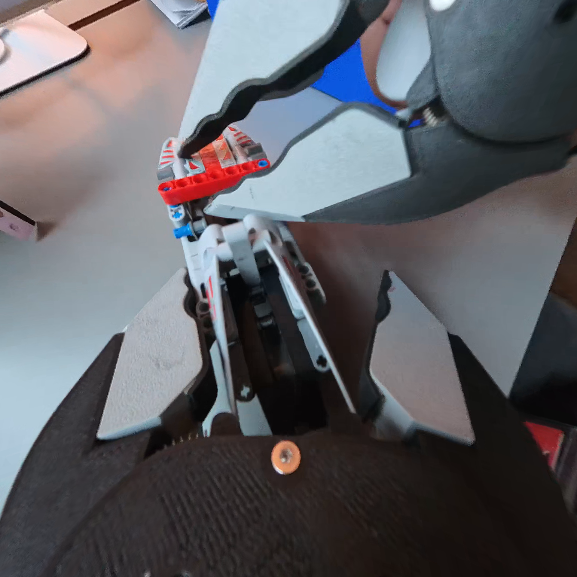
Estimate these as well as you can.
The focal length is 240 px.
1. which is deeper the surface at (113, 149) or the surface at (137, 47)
It would be the surface at (137, 47).
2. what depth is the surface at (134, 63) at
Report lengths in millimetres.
Approximately 281 mm.
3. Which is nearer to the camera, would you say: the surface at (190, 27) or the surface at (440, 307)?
The surface at (440, 307) is closer to the camera.
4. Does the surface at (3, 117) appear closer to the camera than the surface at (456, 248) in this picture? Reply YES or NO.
NO
